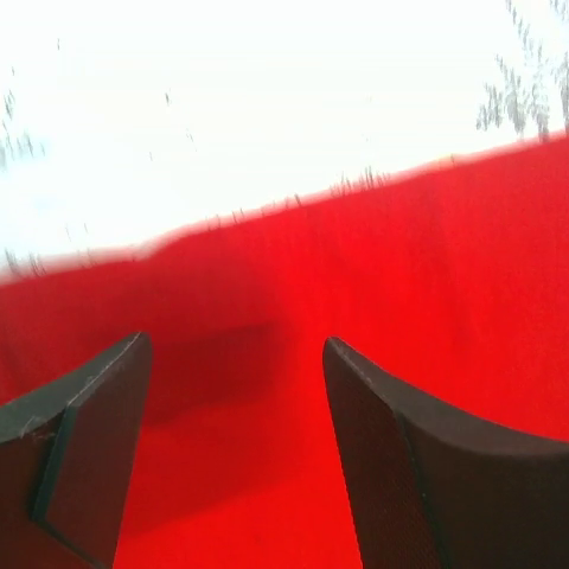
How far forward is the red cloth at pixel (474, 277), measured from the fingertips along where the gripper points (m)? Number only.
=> 0.04
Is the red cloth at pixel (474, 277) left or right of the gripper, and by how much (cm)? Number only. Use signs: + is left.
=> -10
